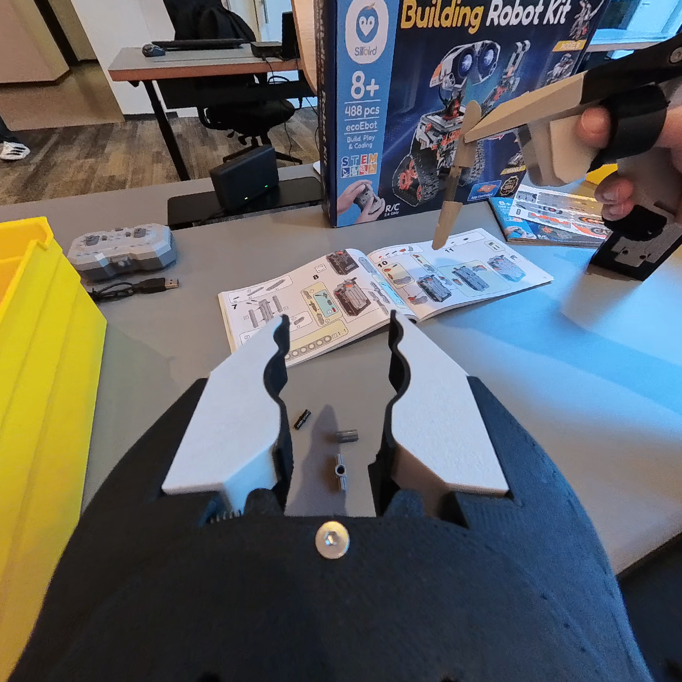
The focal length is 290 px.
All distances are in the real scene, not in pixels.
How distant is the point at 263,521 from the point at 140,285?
1.133 feet

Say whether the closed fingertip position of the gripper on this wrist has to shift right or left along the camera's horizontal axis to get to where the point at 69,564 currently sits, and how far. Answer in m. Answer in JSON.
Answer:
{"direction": "left", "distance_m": 0.048}

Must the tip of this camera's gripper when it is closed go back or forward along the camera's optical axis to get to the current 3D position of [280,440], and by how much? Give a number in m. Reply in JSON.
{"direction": "back", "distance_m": 0.080}

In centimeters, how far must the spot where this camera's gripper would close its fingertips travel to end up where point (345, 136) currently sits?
27.8

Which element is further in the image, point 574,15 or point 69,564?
point 574,15

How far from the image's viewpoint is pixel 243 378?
0.09 m

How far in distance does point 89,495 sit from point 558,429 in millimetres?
335

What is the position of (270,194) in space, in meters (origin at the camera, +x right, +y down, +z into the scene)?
(-0.119, -0.247, 0.482)

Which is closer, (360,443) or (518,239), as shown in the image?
(360,443)

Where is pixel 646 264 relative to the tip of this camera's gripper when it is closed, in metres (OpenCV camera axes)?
(0.342, -0.071, 0.167)

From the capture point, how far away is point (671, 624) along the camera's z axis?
136 mm

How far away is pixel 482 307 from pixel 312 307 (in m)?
0.18

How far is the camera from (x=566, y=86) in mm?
166

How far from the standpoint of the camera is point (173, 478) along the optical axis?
0.210ft

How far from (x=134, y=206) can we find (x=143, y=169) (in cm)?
266.7

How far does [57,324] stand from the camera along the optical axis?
0.20m

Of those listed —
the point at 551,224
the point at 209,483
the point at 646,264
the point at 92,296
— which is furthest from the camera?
the point at 551,224

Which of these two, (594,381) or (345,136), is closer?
(594,381)

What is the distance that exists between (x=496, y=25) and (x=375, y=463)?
1.447 feet

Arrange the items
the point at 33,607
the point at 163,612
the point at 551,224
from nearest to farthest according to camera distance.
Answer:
the point at 163,612
the point at 33,607
the point at 551,224

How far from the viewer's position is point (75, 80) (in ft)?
15.87

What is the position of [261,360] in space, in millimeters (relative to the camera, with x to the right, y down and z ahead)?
(-28, 7, 100)

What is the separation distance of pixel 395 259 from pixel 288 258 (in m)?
0.13

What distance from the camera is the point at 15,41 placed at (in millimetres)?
4213

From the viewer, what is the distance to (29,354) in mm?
168

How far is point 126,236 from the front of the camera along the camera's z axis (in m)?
0.33

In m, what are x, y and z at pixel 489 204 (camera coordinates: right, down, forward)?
(0.239, -0.220, 0.461)
